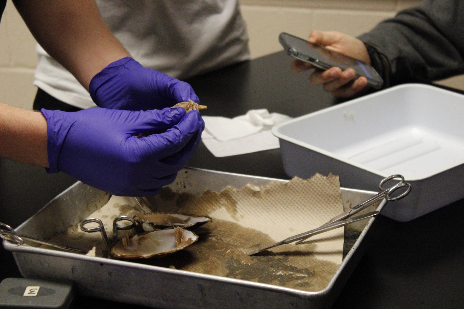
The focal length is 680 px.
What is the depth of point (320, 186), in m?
0.65
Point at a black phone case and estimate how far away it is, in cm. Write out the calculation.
Location: (321, 63)
Opposite edges: (279, 40), (381, 86)
Size in the image = √((381 − 279)² + (86 − 40)²) = 112 px
Real size ≈ 14.1 cm
Depth = focal length × real size / size in the image = 680 × 14.1 / 112 = 85.6 cm
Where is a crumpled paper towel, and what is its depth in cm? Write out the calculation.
Location: (241, 132)
Opposite edges: (201, 139), (290, 118)
Size in the image = √((290 − 201)² + (139 − 118)²) = 91 px
Real size ≈ 11.7 cm
Depth = focal length × real size / size in the image = 680 × 11.7 / 91 = 87.4 cm
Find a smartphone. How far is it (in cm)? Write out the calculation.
Location: (328, 58)
Opposite edges: (279, 39), (382, 79)
Size in the image = √((382 − 279)² + (79 − 39)²) = 110 px
Real size ≈ 14.6 cm
Depth = focal length × real size / size in the image = 680 × 14.6 / 110 = 90.3 cm
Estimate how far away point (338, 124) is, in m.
0.82
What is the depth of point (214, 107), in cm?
94.5
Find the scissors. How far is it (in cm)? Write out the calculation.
Location: (349, 213)
Opposite edges: (250, 253), (409, 184)
Size in the image = √((409 − 250)² + (253 − 184)²) = 173 px
Real size ≈ 15.6 cm
Depth = focal length × real size / size in the image = 680 × 15.6 / 173 = 61.3 cm
